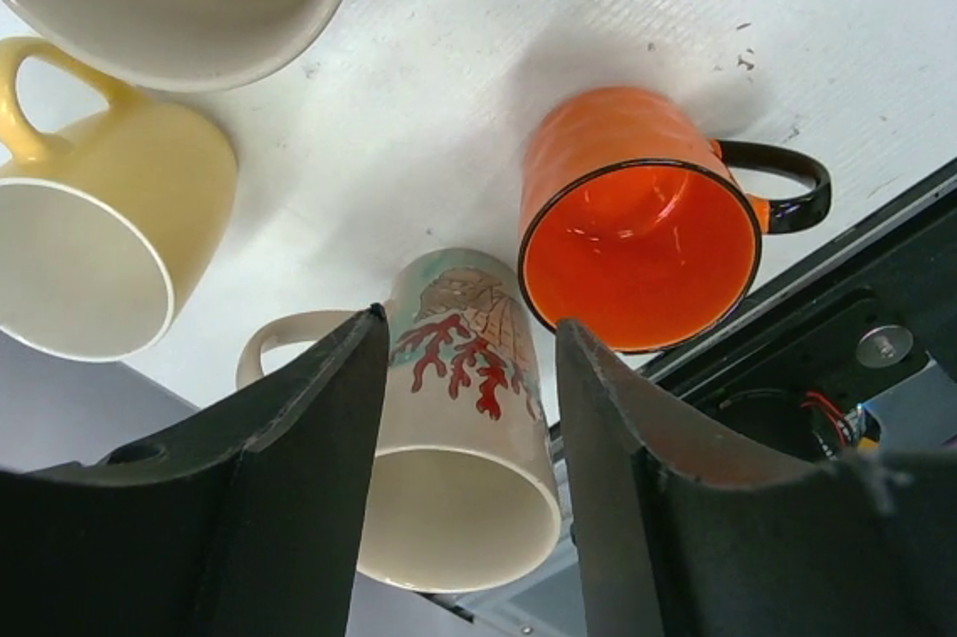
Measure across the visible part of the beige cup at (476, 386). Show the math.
Physical size ≈ 15.3 cm
Edges: (454, 592), (490, 258)
Size in the image = √((490 − 454)² + (592 − 258)²) = 336 px
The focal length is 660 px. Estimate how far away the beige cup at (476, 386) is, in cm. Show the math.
Depth = focal length × physical size ÷ size in the image = 660 × 15.3 ÷ 336 = 30.1 cm
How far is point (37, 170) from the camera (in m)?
0.216
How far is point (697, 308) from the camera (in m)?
0.262
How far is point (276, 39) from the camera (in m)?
0.159
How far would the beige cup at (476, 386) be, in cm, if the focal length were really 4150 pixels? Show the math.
Depth = focal length × physical size ÷ size in the image = 4150 × 15.3 ÷ 336 = 189.0 cm
